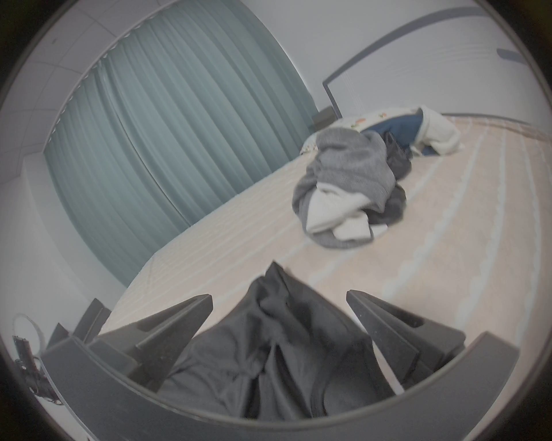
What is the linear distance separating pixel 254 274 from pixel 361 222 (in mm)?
185

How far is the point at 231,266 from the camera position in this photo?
0.992 feet

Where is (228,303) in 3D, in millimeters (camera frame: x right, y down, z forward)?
(-75, 132, 216)

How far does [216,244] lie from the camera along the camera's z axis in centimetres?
45.6

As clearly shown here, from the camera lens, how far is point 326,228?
0.20 m

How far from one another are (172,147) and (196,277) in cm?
132.9

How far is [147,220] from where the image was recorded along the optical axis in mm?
1286

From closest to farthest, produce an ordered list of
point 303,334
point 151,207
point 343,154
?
point 303,334, point 343,154, point 151,207

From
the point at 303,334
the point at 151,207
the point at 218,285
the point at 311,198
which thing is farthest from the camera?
the point at 151,207

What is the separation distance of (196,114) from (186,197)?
0.77 meters

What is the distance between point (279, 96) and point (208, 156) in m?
0.87

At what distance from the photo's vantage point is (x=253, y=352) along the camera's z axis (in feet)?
0.35

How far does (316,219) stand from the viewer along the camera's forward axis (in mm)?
199

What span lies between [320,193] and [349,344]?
0.19 m

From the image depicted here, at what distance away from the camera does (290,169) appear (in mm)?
795

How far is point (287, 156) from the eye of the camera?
137.9 centimetres

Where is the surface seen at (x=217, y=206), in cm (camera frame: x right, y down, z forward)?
(-56.7, -13.7, 139.7)

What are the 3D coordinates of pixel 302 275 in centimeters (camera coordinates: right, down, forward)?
(3.7, 7.4, 19.5)

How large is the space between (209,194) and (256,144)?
0.64 metres

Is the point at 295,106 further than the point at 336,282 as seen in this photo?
Yes

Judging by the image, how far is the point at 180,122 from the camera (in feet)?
3.38

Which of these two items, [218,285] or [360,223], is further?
[218,285]

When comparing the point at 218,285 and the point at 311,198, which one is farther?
the point at 218,285
